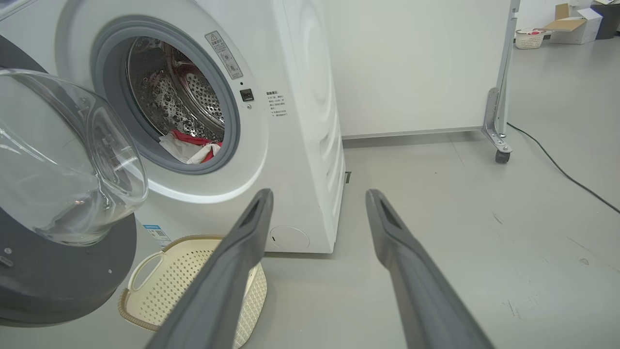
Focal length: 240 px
Q: Is point (409, 163) in excess of 2.2 m from the lens? Return a boolean.
A: false
Q: does the black castor near (502, 156) sit closer to the lens than point (375, 155) does
Return a boolean.
A: true
Q: Kindly provide the distance between the black castor near (502, 156) and point (194, 304).
A: about 1.067 m
Q: Which is farther from the spot the photo was taken from, point (281, 150) or point (372, 154)?
A: point (372, 154)
Q: point (305, 134) vs point (194, 304), which is further away
A: point (305, 134)
Q: What distance is point (70, 99) from the camera at?
A: about 0.351 m
Q: How far is point (409, 163) from point (305, 134)?
A: about 0.660 m
